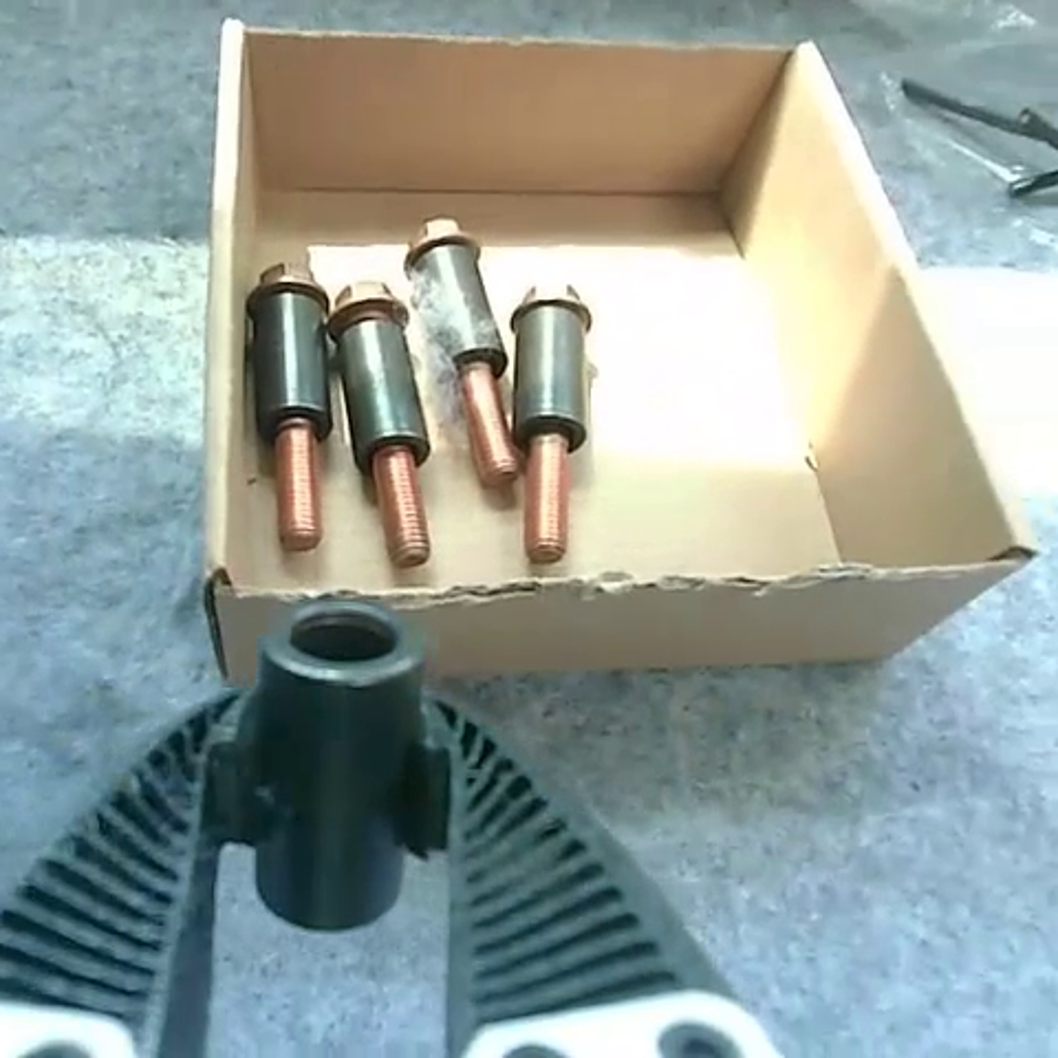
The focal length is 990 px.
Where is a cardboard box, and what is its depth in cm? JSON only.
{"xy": [790, 497], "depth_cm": 24.7}
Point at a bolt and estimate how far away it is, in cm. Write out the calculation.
Position in the image: (549, 318)
Endpoints: (514, 425), (585, 425)
Apparent span = 585 − 514 = 71 px
Physical span ≈ 1.6 cm
Distance from the camera = focal length × physical span ÷ apparent span = 990 × 1.6 ÷ 71 = 22.3 cm
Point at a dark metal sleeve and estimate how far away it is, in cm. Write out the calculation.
Position in the image: (373, 353)
Endpoints: (345, 399), (414, 386)
Apparent span = √((414 − 345)² + (399 − 386)²) = 70 px
Physical span ≈ 1.7 cm
Distance from the camera = focal length × physical span ÷ apparent span = 990 × 1.7 ÷ 70 = 24.0 cm
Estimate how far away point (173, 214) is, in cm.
27.9
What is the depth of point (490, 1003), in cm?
7.9
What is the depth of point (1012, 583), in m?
0.24
